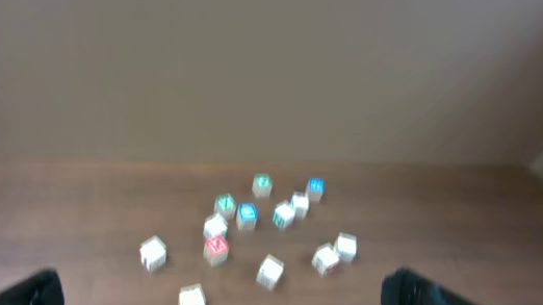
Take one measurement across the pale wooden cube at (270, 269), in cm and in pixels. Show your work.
True size: about 4.8 cm
Opposite edges: (262, 285), (277, 259)
Size in pixels = sqrt((277 - 262)^2 + (285 - 259)^2) = 30 px
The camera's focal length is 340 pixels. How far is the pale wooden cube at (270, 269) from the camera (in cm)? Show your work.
Depth = focal length * true size / size in pixels = 340 * 4.8 / 30 = 54.4 cm
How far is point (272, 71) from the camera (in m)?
0.640
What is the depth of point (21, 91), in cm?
59.5
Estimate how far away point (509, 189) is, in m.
0.829
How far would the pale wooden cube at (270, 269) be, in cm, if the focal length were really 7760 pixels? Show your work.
Depth = focal length * true size / size in pixels = 7760 * 4.8 / 30 = 1241.6 cm
